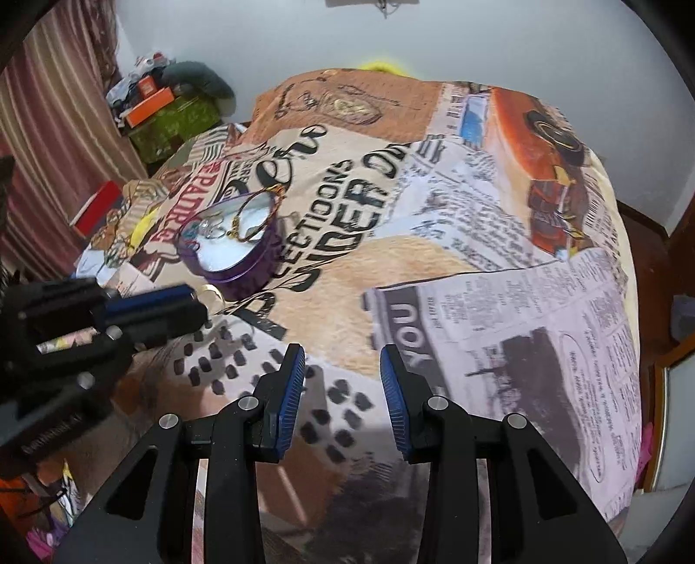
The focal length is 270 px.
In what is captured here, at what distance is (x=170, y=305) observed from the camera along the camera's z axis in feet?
0.350

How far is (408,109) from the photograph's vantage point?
0.463m

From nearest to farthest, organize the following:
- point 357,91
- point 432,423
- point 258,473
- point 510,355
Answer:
point 432,423
point 258,473
point 510,355
point 357,91

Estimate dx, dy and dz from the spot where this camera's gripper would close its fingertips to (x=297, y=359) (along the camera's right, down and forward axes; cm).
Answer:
(-1.8, -0.7, -2.2)

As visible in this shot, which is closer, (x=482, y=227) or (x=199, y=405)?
(x=199, y=405)

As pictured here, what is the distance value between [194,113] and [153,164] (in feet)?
1.445

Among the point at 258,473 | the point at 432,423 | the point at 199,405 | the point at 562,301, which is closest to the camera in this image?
the point at 432,423

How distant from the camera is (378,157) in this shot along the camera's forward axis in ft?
0.867

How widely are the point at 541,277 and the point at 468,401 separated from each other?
0.146 metres

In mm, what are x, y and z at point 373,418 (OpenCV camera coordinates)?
(17, 64, 120)

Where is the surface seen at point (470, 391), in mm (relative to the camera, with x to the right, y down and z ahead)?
(74, 59, 129)

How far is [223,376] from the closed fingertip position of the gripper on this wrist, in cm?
6.7

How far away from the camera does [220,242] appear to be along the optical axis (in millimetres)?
211

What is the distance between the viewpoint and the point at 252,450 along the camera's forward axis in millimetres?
63

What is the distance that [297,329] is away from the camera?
0.503ft

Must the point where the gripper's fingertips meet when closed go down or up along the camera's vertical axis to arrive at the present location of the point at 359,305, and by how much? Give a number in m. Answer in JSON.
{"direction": "up", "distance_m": 0.026}

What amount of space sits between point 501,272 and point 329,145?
0.847ft

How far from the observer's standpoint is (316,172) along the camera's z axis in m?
0.265

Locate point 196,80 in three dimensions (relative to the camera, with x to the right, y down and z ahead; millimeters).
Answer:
(-781, -1131, 986)

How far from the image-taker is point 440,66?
0.827 metres

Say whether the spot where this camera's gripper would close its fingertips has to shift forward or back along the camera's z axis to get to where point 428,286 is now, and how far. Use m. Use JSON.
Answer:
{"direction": "forward", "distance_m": 0.043}

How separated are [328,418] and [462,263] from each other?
0.457 ft

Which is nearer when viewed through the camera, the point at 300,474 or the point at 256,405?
the point at 256,405

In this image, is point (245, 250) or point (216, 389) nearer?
point (216, 389)

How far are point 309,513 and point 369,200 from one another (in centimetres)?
24.5

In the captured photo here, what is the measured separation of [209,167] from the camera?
0.312m
